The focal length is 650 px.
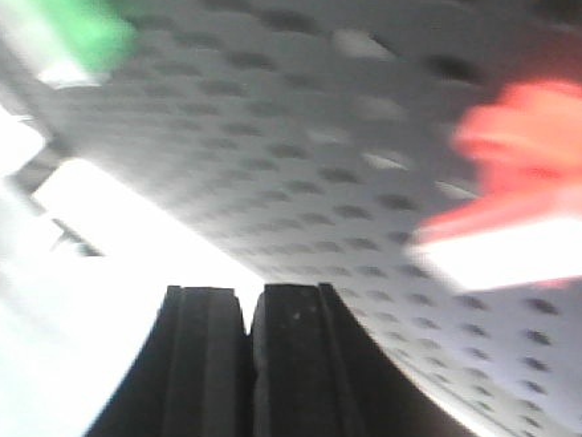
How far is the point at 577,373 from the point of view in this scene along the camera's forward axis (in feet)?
0.600

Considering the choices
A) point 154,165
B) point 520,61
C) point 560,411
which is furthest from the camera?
point 154,165

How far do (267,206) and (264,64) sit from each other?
0.274 ft

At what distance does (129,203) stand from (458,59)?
275 mm

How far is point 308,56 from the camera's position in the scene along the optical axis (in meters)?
0.150

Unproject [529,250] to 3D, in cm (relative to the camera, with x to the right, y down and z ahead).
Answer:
(4.0, 0.5, 11.5)

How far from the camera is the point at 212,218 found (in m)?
0.300

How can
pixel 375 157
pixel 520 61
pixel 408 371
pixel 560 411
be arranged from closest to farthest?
pixel 520 61
pixel 375 157
pixel 560 411
pixel 408 371

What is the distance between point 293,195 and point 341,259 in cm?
3.0

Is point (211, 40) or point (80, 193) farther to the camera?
point (80, 193)

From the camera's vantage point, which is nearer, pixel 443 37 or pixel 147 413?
pixel 147 413

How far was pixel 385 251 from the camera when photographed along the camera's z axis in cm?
20.3

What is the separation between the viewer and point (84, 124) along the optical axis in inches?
12.99

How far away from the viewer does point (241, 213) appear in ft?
0.874

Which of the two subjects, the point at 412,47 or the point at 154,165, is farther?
the point at 154,165

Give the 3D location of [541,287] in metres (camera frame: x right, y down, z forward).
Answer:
(0.059, 0.016, 0.163)

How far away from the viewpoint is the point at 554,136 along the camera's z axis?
111 mm

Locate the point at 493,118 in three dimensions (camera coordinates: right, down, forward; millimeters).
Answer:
(37, -19, 124)

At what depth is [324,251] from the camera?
9.30 inches

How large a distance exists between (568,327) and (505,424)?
90 mm

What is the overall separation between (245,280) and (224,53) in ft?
0.597

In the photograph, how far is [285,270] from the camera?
0.927ft

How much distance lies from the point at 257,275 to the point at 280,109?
156 mm
